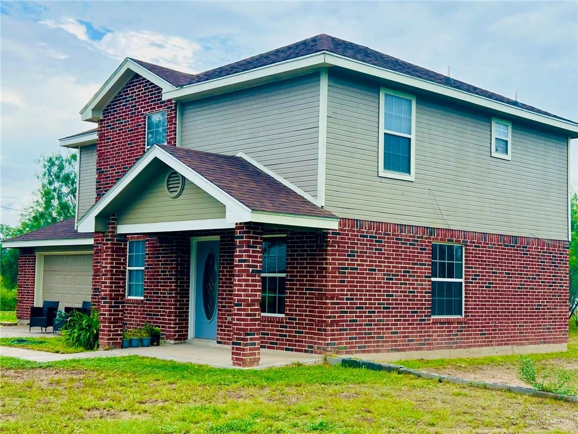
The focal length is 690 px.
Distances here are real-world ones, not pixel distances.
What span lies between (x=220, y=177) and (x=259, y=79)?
2786 millimetres

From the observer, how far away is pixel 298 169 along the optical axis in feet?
44.4

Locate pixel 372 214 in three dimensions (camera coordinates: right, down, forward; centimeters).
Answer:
(169, -5, 1395)

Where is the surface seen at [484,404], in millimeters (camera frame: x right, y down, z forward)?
(2628, 2529, 9336)

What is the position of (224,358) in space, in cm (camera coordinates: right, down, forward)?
(-119, 262, 1283)

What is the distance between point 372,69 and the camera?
44.4 feet

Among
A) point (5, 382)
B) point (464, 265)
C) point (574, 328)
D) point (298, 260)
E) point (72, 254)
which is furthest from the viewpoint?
point (574, 328)

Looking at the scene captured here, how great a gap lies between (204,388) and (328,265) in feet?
12.9

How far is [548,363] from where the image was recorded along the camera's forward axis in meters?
15.5

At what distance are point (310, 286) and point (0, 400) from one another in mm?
5928

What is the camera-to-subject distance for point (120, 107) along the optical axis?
58.6 ft

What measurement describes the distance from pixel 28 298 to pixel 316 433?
16.9 meters

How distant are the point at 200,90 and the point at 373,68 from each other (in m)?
4.03

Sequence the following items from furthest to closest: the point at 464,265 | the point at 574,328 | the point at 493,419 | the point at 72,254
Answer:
the point at 574,328 > the point at 72,254 > the point at 464,265 > the point at 493,419

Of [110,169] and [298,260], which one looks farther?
[110,169]

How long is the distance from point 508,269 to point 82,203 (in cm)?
1286

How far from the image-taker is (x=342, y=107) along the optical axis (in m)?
13.5

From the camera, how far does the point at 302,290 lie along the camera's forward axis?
1335 cm

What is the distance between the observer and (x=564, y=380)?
401 inches

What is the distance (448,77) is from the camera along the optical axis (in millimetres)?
17312

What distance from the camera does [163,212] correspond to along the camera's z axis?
13.6 meters

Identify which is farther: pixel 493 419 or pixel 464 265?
pixel 464 265

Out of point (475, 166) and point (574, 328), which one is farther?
point (574, 328)
